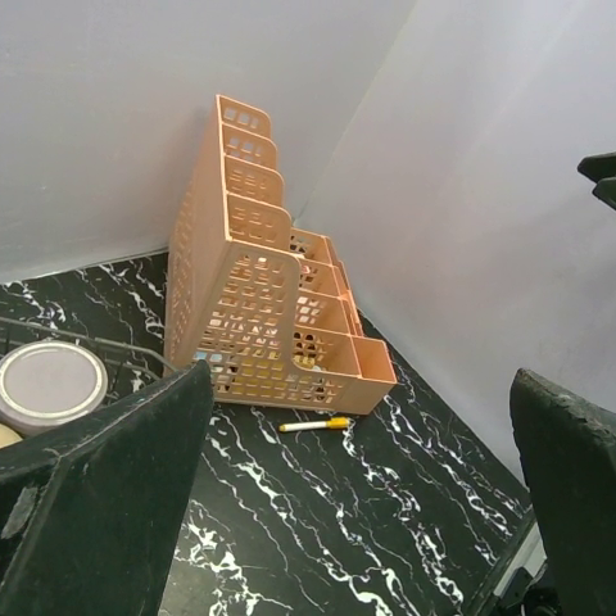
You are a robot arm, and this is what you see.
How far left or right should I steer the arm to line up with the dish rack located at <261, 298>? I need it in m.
Roughly 0.117 meters left.
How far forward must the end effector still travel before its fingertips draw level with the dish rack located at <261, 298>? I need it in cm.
Around 29.4 centimeters forward.
